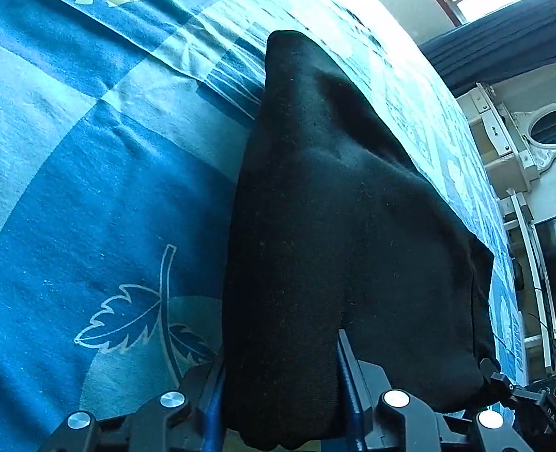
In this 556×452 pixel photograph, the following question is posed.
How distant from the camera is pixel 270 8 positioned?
30.6cm

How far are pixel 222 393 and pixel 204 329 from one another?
0.05m

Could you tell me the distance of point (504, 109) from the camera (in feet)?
7.87

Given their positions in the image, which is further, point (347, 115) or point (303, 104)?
point (347, 115)

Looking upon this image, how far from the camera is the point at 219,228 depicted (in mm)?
153

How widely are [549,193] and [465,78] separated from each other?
139.4 centimetres

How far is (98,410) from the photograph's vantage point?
84 millimetres

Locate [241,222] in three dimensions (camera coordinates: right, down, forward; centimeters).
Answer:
(-1.3, -0.1, 11.3)

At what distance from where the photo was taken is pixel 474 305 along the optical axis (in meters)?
0.24

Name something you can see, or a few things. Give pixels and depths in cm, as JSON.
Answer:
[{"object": "bed", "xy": [28, 185], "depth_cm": 9.6}, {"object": "black pants", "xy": [338, 237], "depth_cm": 11.8}]

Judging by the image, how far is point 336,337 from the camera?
9.9cm

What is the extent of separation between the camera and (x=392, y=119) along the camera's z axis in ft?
1.39

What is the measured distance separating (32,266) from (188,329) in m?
0.07

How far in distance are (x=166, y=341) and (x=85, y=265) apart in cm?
4.4

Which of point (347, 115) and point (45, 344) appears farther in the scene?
point (347, 115)

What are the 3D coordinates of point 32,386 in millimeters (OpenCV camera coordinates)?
(-82, 50, 72)

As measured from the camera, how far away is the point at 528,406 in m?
0.17

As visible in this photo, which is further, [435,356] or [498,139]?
[498,139]
